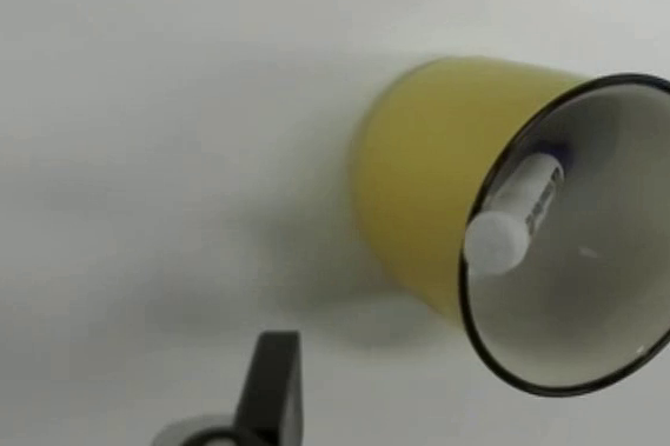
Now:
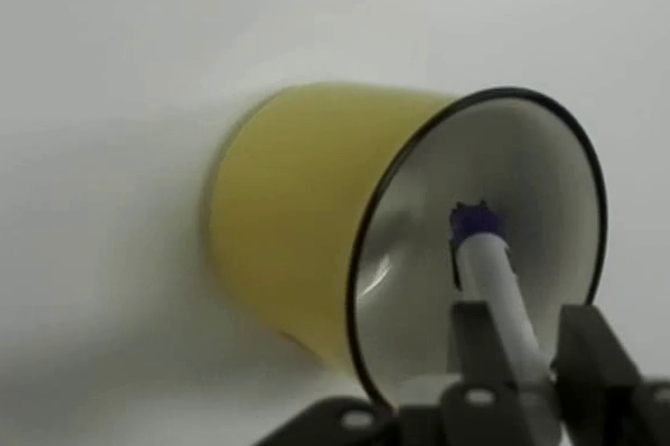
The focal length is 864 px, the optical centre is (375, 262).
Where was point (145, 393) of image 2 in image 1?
[274, 298]
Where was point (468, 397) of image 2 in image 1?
on the gripper
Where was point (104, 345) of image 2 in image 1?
[249, 244]
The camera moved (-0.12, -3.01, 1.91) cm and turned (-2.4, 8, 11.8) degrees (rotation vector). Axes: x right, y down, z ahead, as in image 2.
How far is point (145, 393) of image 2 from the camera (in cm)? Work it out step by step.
Match in image 1: (274, 298)
Lens distortion: small
Corrected for the turn = (274, 298) rotated by (2.4, -8, -11.8) degrees = (156, 295)
Shift in y = 295 - 393 = -98 px
Pixels from centre = 295 - 262 = 33 px
Depth = (focal length * move down - pixels from centre * move ahead) / shift = (864 * (-3.01) - 33 * 1.91) / (-98) = (-2600.64 - 63.03) / (-98) = -2663.67 / (-98) = 27.2 cm
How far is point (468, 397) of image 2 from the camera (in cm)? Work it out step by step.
Match in image 1: it moves with the camera, so can't triangulate
Depth: about 12.9 cm
